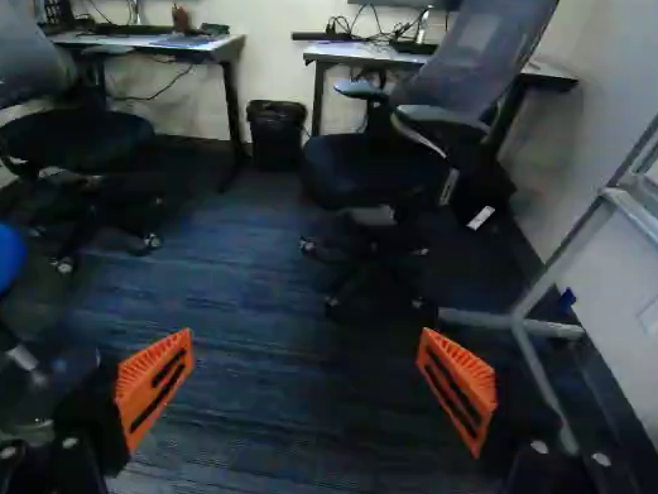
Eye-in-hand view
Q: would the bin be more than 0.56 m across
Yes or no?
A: no
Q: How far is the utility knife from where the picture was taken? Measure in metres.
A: I can't spot any utility knife.
